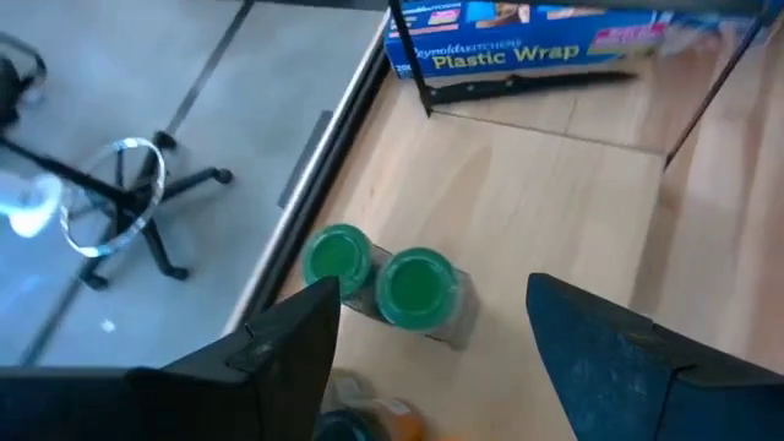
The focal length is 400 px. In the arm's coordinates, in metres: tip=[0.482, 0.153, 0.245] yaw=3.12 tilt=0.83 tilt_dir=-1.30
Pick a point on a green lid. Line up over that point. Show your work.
Green lid: at (418, 282)
Spot straight below the gripper: (495, 363)
Gap right in the image: about -0.027 m
Gap up in the image: about 0.031 m
Image right, in the arm's axes = (cos(yaw), sin(yaw)) = (cos(3.12), sin(3.12)) = (-1.000, 0.022)
Image up, in the arm's axes = (-sin(yaw), cos(yaw)) = (-0.022, -1.000)
Move = gap right * image right + gap up * image up = -0.027 * (-1.000, 0.022) + 0.031 * (-0.022, -1.000) = (0.026, -0.032) m
New position = tip + move = (0.482, 0.153) + (0.026, -0.032) = (0.508, 0.121) m
Distance to move = sqrt(0.026^2 + (-0.032)^2) = 0.041 m
Lined up to begin with (within 0.02 m)? 0.041 >= 0.02, so no
